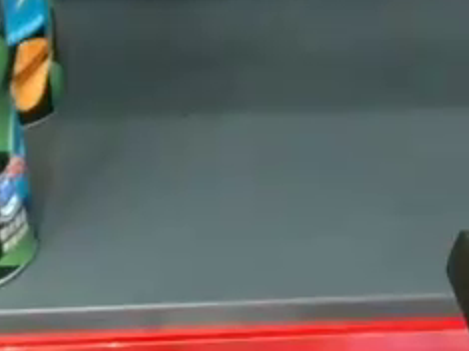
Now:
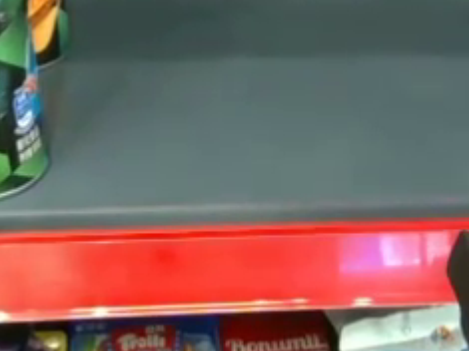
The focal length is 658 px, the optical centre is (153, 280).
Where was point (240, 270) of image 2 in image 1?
out of view
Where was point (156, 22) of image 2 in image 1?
[158, 70]
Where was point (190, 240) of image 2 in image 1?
[196, 343]
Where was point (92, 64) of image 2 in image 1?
[88, 121]
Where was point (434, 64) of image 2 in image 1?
[464, 120]
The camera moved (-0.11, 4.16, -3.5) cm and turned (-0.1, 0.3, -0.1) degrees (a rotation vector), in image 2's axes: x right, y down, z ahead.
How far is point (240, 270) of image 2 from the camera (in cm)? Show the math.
Same point in image 1: out of view, so can't triangulate
Depth: about 29.4 cm
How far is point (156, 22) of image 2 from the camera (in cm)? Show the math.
Same point in image 1: (158, 70)
Lens distortion: small
Without the rotation = (158, 70) rotated by (0.1, -0.3, 0.1) degrees = (155, 69)
Disparity in y = 69 - 22 = 47 px
Pixels from centre = 69 - 280 = -211 px
Depth = (focal length * move down - pixels from centre * move ahead) / disparity = (658 * 4.16 - (-211) * (-3.5)) / 47 = (2737.28 - 738.5) / 47 = 1998.78 / 47 = 42.5 cm
